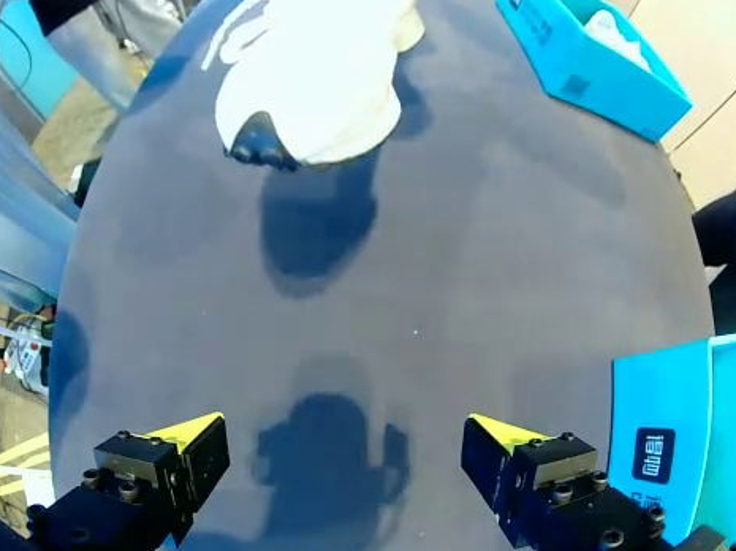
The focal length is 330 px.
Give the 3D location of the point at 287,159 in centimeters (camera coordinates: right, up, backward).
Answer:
(-3.7, 5.5, -14.5)

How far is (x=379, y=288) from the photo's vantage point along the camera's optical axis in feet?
0.985

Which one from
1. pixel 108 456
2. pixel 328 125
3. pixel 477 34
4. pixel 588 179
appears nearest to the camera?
pixel 108 456

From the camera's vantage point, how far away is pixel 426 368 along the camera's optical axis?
28.2 cm

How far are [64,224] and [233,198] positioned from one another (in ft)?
1.799

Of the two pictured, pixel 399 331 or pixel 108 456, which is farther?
pixel 399 331

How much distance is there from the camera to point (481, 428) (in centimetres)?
9.0

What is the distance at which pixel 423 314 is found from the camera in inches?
11.68

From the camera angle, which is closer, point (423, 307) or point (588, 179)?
point (423, 307)

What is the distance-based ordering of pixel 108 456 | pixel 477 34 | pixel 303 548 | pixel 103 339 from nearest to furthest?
pixel 108 456, pixel 303 548, pixel 103 339, pixel 477 34

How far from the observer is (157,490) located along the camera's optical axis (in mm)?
55

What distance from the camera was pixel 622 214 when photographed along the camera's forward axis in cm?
36.7

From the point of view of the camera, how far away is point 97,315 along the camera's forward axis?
26.4 centimetres

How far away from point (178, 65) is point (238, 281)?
398 mm

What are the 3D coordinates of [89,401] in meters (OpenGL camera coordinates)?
(-0.286, -0.125, -0.235)

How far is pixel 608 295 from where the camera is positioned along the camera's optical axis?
0.324 meters

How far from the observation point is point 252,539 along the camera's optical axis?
21.6 centimetres

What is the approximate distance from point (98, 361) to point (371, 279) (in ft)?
0.961

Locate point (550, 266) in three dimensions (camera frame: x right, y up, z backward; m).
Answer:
(0.199, 0.012, -0.325)

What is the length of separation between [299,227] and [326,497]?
9.86 inches

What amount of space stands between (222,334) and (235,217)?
11.7cm

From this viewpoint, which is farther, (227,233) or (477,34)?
(477,34)

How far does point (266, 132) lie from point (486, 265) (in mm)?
249
